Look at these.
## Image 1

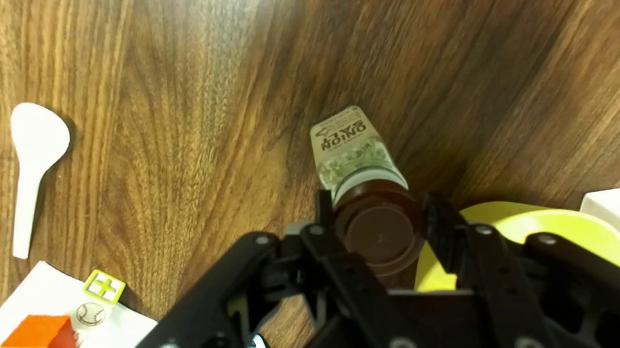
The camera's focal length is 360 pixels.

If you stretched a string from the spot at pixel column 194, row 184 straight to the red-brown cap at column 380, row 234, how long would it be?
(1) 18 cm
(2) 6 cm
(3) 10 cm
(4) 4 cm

(1)

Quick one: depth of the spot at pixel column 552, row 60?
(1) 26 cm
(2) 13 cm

(1)

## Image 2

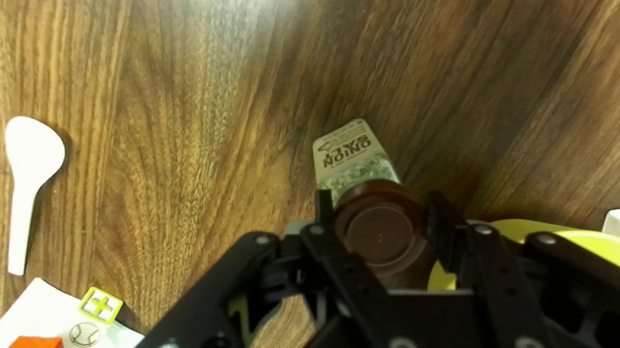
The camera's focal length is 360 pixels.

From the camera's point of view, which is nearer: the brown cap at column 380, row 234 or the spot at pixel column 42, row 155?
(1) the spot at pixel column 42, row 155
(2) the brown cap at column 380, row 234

(2)

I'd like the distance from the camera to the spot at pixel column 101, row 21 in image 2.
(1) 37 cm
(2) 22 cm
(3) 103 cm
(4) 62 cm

(2)

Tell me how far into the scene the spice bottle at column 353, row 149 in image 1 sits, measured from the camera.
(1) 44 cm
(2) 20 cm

(2)

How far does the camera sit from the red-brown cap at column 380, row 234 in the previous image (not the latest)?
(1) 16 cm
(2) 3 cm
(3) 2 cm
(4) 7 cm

(1)

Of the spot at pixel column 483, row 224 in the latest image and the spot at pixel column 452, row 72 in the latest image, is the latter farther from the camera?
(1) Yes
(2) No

(1)

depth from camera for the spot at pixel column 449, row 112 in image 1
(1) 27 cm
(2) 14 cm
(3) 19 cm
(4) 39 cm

(1)

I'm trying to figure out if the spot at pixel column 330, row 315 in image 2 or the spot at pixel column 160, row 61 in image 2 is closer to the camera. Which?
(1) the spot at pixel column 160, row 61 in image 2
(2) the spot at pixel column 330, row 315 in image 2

(2)

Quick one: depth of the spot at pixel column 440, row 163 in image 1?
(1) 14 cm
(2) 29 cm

(2)

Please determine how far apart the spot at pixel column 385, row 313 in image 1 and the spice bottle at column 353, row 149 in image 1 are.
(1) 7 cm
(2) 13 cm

(2)

